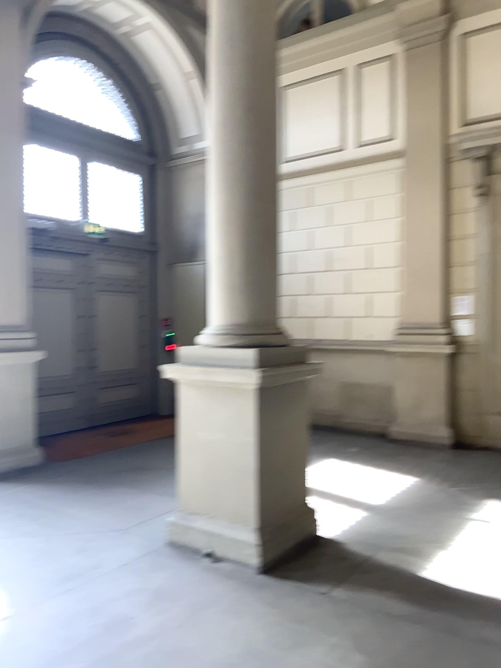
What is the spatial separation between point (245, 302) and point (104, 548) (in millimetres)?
2013

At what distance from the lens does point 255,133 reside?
3916 millimetres

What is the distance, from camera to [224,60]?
157 inches

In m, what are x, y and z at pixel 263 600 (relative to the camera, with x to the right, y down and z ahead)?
(0.08, 1.58, 3.22)

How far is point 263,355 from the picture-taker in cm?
379

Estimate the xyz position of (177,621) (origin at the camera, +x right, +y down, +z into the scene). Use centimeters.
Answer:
(-39, 159, 300)

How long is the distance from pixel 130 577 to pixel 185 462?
33.7 inches

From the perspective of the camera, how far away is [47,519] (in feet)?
14.7

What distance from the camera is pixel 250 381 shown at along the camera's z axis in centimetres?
372

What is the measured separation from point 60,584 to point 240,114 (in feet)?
10.9

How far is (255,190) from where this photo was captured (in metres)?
3.92

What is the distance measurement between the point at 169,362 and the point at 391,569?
2.06m

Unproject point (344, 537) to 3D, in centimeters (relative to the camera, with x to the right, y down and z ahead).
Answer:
(70, 156, 412)

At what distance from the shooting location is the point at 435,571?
3.61 meters

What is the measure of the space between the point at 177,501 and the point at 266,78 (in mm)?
3134

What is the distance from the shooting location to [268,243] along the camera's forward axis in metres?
3.95

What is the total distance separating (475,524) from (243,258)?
2757 millimetres

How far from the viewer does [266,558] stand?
3.66 meters
